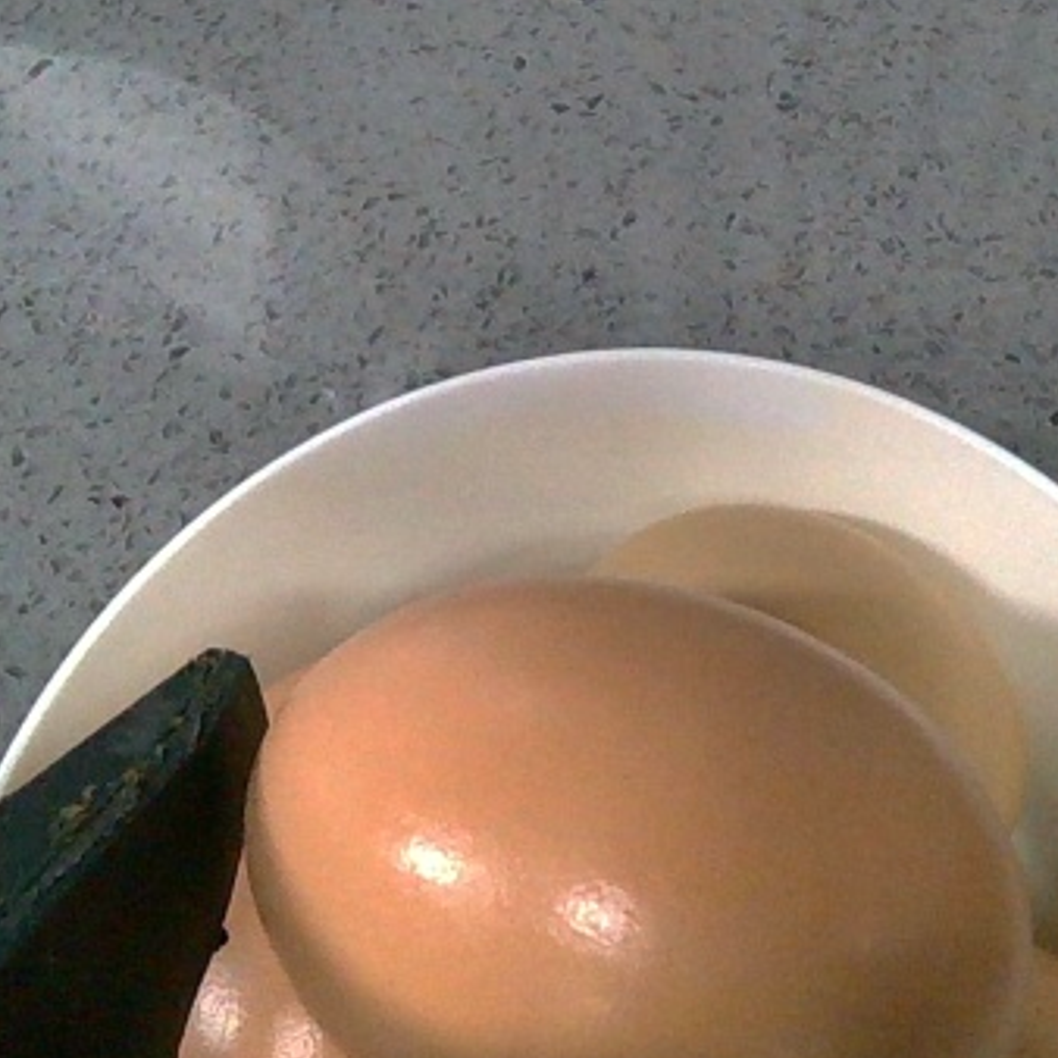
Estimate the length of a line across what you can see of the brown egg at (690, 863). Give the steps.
Physical span ≈ 5.5 cm
Edge pixels: (251, 863), (1012, 863)
Apparent span = 1012 − 251 = 761 px
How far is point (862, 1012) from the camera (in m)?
0.079
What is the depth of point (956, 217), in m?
0.212
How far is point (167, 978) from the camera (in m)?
0.085
